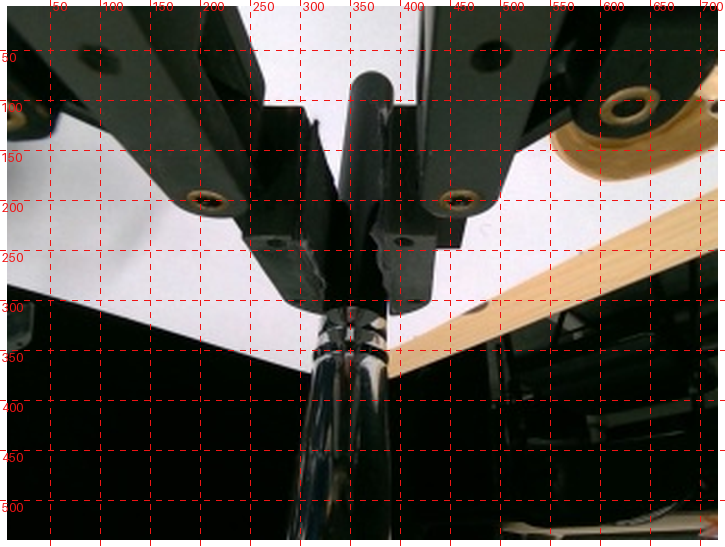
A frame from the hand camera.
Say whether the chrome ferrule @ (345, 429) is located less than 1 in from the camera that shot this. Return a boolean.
false
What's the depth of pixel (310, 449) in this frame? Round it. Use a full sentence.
The estimated depth of pixel (310, 449) from the camera is 3 in.
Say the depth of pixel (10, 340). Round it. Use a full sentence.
The estimated depth of pixel (10, 340) from the camera is 11 in.
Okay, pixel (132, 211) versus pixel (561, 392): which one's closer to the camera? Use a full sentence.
Looking at pixel (132, 211) and pixel (561, 392), the camera sits closer to pixel (132, 211).
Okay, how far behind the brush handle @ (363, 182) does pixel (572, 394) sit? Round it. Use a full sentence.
Behind the brush handle @ (363, 182), at a greater camera distance, sits pixel (572, 394), by 45 in.
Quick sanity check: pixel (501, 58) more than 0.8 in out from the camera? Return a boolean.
true
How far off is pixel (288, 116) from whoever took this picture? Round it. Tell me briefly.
The camera's distance to pixel (288, 116) comes out to 3 in.
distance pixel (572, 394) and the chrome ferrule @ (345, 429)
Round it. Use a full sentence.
distance from pixel (572, 394) to the chrome ferrule @ (345, 429) is roughly 52 in
